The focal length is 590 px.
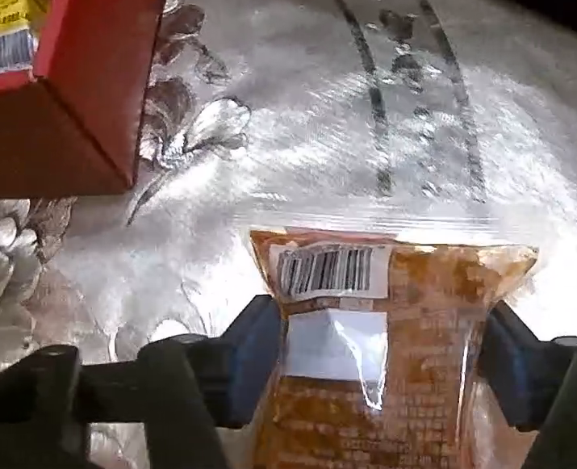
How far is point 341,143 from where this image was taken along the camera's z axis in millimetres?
203

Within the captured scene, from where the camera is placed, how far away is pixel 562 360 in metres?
0.089

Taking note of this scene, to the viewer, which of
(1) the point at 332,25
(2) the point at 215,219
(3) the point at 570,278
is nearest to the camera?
(3) the point at 570,278

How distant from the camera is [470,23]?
0.213m

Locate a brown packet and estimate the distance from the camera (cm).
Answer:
(378, 361), 12.6 cm

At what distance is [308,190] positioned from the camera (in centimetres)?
19.7

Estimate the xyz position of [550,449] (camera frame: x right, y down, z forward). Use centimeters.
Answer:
(3.0, 2.6, 6.3)

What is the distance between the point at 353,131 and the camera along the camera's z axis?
0.668 feet

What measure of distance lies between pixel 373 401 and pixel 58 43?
0.392ft

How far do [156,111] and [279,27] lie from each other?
0.059 meters

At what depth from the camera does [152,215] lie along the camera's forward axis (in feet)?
0.659

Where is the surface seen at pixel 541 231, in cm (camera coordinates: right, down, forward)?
(7.9, 0.0, 17.8)

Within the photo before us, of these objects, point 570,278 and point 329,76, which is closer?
point 570,278

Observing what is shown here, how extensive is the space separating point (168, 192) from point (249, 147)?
0.106 feet

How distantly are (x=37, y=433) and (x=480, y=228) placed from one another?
149 mm

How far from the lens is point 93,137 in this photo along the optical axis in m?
0.174

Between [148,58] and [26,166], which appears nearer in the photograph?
[26,166]

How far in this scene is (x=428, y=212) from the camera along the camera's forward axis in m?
0.187
